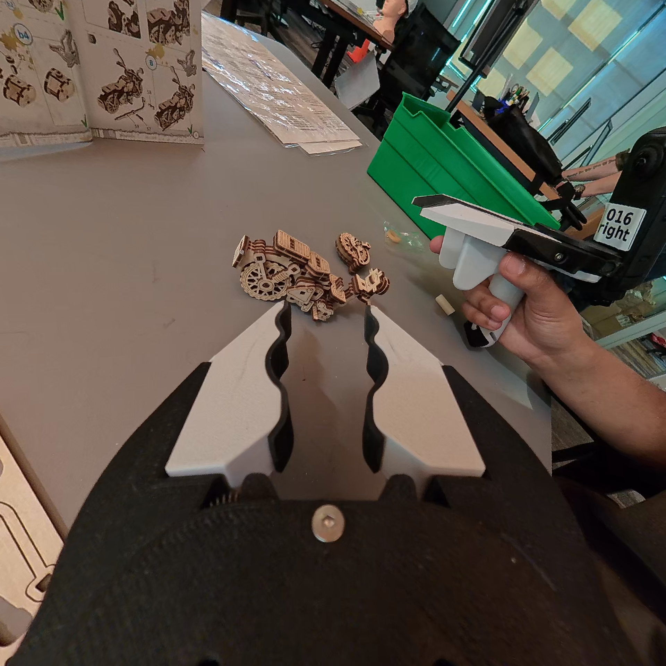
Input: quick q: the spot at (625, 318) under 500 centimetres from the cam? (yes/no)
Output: yes
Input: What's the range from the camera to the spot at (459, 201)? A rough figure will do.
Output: I'd say 24 centimetres.
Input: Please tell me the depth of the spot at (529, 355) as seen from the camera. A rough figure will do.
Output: Somewhere near 28 centimetres.
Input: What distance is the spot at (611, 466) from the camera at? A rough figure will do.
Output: 33 centimetres.
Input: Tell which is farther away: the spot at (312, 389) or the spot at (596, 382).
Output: The spot at (596, 382), by depth.
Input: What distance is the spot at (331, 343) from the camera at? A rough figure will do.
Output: Around 21 centimetres.
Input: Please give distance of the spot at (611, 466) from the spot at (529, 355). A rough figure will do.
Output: Just about 20 centimetres.
